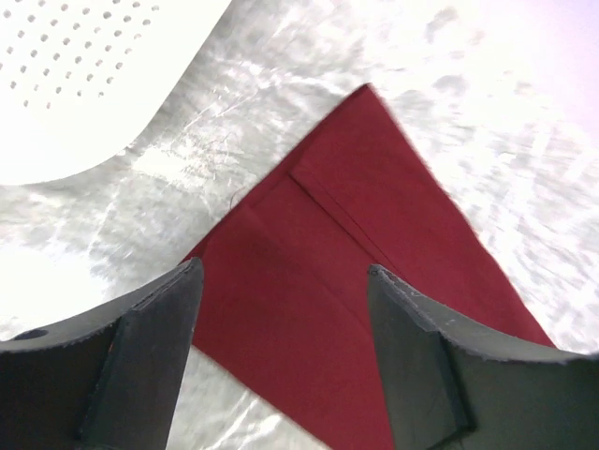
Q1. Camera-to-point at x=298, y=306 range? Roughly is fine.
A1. 32cm

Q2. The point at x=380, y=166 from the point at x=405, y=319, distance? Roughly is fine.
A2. 25cm

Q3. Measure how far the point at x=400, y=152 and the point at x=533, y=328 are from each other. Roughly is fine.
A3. 28cm

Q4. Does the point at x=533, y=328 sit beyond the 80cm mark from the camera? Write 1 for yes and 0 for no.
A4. 0

